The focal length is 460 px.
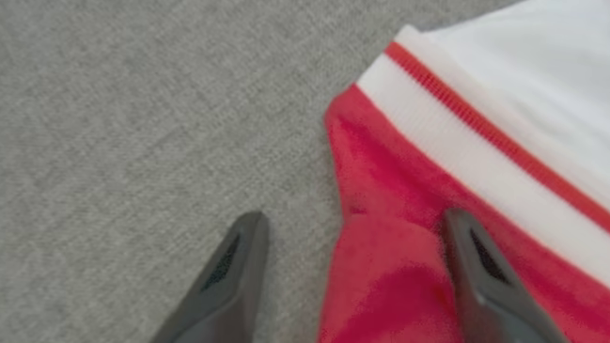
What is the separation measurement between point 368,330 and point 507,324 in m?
0.024

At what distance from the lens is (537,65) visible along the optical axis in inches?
3.60

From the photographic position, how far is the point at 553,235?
0.281ft

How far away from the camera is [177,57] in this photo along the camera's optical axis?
0.378 feet

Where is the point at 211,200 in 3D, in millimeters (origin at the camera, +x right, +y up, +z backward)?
(-20, -6, -104)

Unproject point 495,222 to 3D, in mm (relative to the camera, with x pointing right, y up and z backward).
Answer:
(38, -10, -89)

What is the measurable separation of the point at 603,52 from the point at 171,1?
0.101 meters

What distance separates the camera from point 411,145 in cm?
9.5

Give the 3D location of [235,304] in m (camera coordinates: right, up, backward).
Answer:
(-0.011, -0.022, -0.080)

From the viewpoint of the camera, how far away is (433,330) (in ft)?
0.274

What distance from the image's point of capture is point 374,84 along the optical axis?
9.9 cm

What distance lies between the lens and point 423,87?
3.77 inches

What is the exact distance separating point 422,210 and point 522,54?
1.54 inches

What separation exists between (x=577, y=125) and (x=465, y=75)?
0.080ft

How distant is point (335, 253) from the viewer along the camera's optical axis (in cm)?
9.1

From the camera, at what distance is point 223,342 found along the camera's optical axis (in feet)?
0.251

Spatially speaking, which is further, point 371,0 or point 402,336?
point 371,0

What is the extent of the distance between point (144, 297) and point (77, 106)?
0.049 metres

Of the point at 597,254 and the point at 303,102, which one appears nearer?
the point at 597,254

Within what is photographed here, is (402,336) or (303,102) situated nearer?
(402,336)

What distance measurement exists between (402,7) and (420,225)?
5.2 cm
